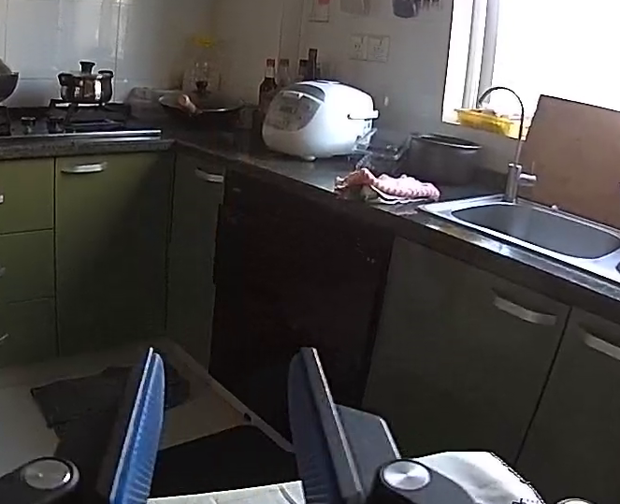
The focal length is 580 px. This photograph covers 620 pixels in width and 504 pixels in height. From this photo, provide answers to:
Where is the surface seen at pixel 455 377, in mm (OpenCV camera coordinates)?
(282, 238, 1061)

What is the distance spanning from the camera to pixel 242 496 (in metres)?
0.457

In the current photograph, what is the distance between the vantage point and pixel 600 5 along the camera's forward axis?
1323 millimetres

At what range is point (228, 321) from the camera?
162.2 centimetres

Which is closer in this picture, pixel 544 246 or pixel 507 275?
pixel 507 275

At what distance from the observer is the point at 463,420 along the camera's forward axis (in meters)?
1.062

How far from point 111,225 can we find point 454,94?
1105 mm

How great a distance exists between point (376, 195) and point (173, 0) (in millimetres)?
1440

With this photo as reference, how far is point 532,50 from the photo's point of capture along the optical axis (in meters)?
1.502

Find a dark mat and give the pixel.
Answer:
(109, 396)

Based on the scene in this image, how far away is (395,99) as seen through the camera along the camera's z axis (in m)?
1.757

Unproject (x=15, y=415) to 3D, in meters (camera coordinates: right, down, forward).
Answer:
(-0.855, 0.499, 1.498)

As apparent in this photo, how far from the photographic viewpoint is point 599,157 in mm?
1266

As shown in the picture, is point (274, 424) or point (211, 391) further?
point (211, 391)

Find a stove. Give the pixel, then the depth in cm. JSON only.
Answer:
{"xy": [33, 124], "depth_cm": 157.3}

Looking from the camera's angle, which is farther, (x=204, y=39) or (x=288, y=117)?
(x=204, y=39)

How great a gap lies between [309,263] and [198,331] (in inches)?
24.22

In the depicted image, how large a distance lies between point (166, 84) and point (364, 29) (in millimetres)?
859

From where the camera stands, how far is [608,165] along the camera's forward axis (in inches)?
48.94
